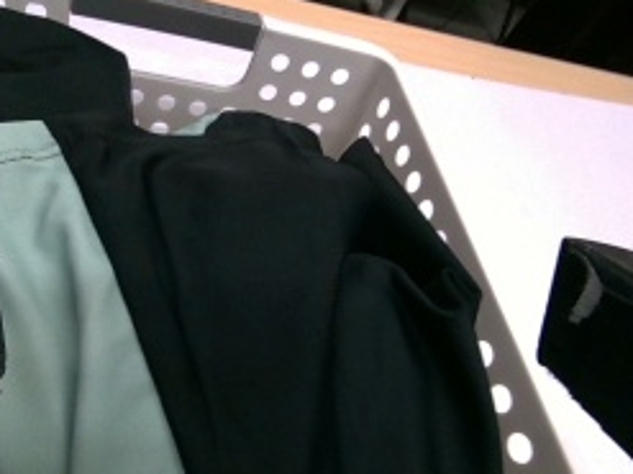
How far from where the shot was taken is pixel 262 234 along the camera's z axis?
6.17 inches

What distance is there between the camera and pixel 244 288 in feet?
0.483

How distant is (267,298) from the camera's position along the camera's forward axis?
0.148m

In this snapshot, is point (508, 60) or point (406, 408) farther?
point (508, 60)

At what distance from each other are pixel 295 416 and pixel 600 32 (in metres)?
1.511

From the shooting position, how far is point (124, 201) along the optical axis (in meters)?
0.145

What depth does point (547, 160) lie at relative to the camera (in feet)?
1.405

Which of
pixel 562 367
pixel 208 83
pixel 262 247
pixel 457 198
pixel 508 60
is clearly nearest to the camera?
pixel 562 367

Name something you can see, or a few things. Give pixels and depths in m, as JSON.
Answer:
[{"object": "black cloth", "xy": [293, 326], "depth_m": 0.147}, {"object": "pale green cloth", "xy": [60, 365], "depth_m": 0.121}]

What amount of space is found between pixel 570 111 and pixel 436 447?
1.322ft

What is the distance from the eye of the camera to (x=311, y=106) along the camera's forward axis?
26.7 centimetres

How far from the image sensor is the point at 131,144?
0.158m

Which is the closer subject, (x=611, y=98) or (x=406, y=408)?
(x=406, y=408)

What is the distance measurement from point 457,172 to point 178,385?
0.284 m

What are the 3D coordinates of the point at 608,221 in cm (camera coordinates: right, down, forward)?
(19.7, -1.0, 41.2)

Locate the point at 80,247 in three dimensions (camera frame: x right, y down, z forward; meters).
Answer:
(-0.059, 0.002, 0.132)

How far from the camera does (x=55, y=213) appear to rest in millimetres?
135

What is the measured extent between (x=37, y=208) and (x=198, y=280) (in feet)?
0.150
